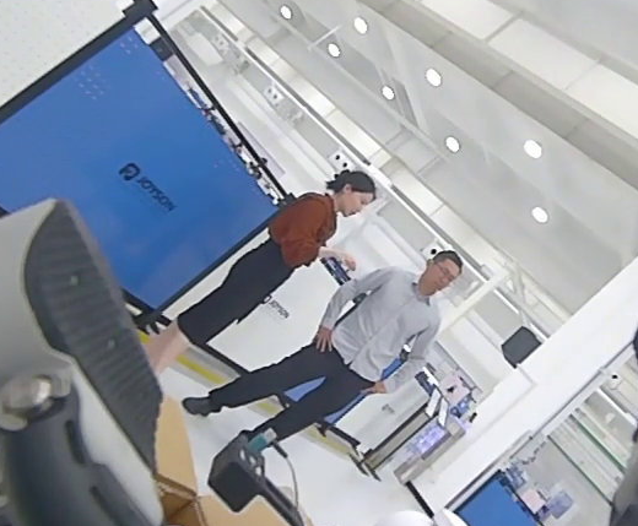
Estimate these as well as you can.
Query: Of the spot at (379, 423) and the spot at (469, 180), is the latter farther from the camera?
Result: yes
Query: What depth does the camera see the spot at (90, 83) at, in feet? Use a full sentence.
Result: Looking through the camera, the spot at (90, 83) is about 8.2 ft away.
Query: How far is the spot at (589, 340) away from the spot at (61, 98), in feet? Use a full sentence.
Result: In the real scene, the spot at (589, 340) and the spot at (61, 98) are separated by 22.9 ft, point to point.
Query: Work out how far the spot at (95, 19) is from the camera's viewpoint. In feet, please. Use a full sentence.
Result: The spot at (95, 19) has a depth from the camera of 7.6 ft.
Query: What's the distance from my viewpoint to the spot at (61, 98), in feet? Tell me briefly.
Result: The spot at (61, 98) sits 8.1 ft from the camera.
